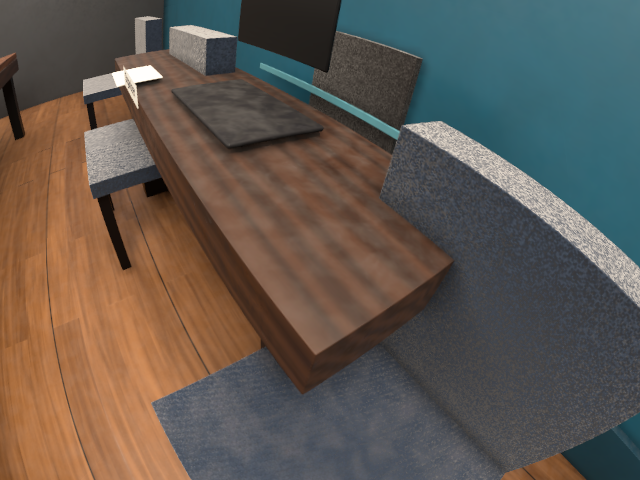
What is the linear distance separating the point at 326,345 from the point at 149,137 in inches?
26.22

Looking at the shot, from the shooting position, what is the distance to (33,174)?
5.091 ft

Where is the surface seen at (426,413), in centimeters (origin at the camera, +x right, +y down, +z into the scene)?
(20.5, 33.5, 53.0)

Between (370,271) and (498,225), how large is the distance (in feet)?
0.564

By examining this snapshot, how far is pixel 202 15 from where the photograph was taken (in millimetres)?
2069

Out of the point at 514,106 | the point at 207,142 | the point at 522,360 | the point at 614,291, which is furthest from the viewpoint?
the point at 514,106

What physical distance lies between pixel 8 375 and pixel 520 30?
2023 millimetres

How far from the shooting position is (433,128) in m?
0.439

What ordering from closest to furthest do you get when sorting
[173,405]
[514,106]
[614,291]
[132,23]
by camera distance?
[614,291] < [173,405] < [514,106] < [132,23]

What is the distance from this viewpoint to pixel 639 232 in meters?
0.537

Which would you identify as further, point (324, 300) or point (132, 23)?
point (132, 23)

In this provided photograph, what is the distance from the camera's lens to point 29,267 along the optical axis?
106.1 centimetres

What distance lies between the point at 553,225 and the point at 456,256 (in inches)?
5.88

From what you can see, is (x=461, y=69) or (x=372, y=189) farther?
(x=461, y=69)

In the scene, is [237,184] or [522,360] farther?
[237,184]

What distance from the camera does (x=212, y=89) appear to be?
74.3cm

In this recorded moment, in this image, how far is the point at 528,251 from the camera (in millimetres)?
328

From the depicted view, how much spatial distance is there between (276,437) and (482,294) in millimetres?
401

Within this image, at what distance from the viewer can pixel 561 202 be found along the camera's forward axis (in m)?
0.351

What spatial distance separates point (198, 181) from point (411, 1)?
0.942 meters

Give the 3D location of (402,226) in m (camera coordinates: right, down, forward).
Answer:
(0.122, -0.020, 0.462)

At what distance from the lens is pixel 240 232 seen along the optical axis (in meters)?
0.399

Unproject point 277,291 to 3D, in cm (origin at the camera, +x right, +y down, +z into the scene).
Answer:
(-4.6, 5.6, 34.1)
